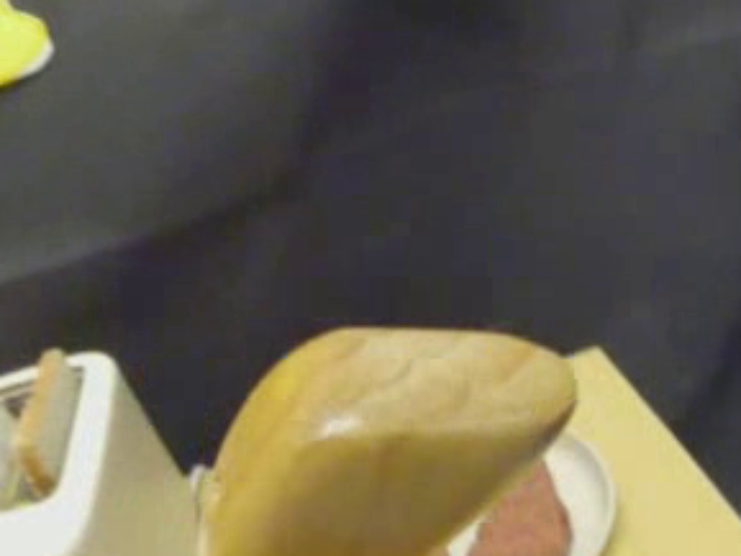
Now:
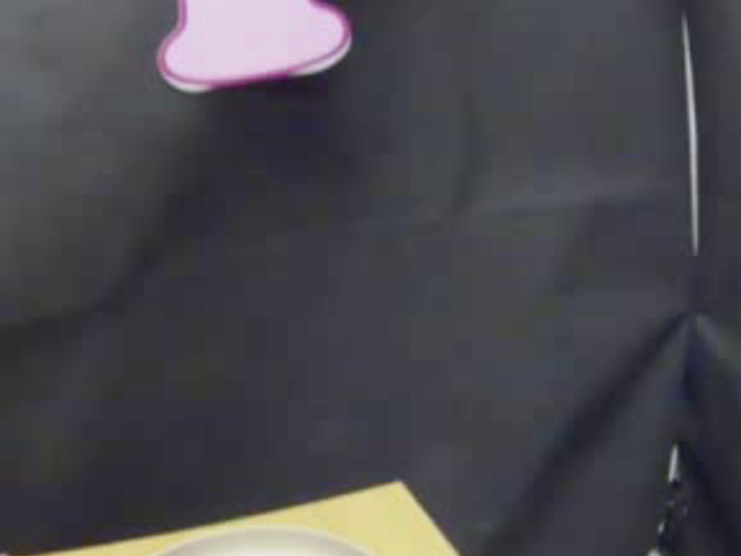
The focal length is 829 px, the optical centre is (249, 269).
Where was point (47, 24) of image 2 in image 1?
out of view
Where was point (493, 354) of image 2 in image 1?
[681, 207]
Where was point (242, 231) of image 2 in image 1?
[408, 103]
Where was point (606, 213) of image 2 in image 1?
out of view
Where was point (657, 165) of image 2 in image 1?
out of view
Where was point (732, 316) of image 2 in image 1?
out of view
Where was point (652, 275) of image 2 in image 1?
out of view
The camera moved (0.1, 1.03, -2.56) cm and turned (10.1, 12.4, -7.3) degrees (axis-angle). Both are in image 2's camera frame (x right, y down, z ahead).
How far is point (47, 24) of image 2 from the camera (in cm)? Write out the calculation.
Match in image 1: out of view, so can't triangulate
Depth ≈ 69.6 cm
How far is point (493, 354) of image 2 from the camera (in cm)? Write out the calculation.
Match in image 1: (681, 207)
Lens distortion: too large to triangulate
Depth ≈ 85.3 cm
